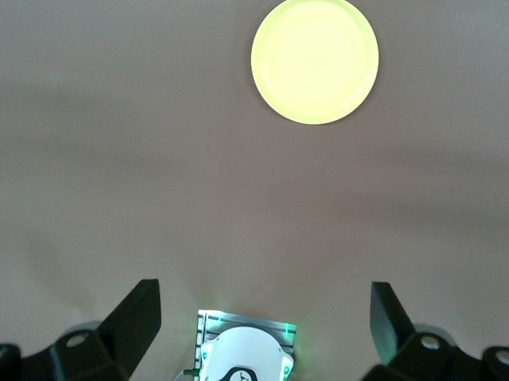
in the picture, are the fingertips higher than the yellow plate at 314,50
No.
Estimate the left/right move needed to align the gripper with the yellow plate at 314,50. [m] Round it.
0.05 meters to the right to line up with the yellow plate at 314,50.
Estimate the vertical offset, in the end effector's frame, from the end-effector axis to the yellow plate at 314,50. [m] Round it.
The gripper's vertical error to the yellow plate at 314,50, expressed in its own frame, is 0.18 meters up.
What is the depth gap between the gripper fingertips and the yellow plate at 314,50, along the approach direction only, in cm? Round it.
That'd be 39 centimeters.
